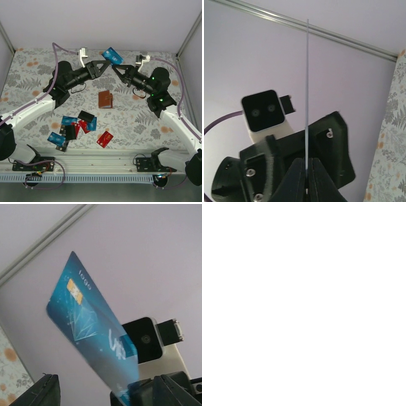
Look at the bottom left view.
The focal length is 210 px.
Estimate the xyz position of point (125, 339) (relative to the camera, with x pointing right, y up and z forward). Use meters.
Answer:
(0.015, -0.022, 0.131)

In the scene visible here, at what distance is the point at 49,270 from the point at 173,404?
710 millimetres

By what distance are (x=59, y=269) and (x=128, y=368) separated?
643mm

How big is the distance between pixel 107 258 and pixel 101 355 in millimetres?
613

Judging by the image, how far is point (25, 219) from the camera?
609mm

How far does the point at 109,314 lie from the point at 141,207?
2.087 feet

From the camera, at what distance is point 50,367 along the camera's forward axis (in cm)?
71.6

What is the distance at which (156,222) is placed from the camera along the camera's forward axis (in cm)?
65.2

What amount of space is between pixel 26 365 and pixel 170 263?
550 mm

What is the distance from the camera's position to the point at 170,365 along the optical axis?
196mm

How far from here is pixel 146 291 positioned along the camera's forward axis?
65.1 cm

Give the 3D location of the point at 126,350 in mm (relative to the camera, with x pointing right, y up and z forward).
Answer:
(15, -27, 126)

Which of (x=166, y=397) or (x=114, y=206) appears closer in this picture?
(x=166, y=397)

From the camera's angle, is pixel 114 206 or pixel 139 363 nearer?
pixel 139 363

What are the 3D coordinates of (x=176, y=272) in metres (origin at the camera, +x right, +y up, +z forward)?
(0.222, 0.096, 0.631)

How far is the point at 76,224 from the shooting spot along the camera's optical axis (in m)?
0.716

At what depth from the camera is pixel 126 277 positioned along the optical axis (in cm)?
66.8

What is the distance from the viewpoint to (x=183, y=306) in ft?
2.040

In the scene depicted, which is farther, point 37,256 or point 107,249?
point 37,256

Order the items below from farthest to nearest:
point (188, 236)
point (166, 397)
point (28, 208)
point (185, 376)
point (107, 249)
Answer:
point (107, 249), point (188, 236), point (28, 208), point (185, 376), point (166, 397)

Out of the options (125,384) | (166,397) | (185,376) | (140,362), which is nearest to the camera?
(166,397)

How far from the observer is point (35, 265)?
2.450 ft

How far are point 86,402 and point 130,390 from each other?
0.632m
